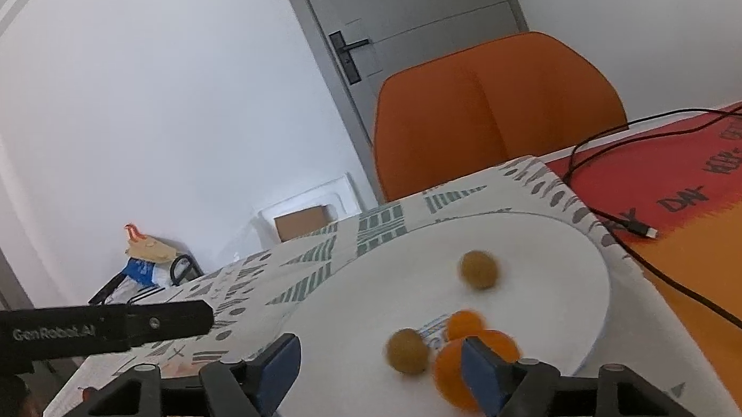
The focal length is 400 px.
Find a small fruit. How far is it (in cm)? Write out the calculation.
Pixel: (407, 353)
Opposite edges: (394, 334), (421, 373)
Apparent size = sqrt((421 - 394)^2 + (373 - 334)^2) = 47 px
True size: about 2.7 cm
Distance from the camera = focal length * true size / apparent size = 400 * 2.7 / 47 = 23.0 cm
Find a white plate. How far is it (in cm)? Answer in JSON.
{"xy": [347, 401], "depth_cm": 21.6}
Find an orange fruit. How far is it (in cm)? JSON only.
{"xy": [466, 322], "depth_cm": 21.8}
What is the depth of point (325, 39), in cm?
146.4
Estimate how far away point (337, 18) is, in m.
1.426
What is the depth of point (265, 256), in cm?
52.5
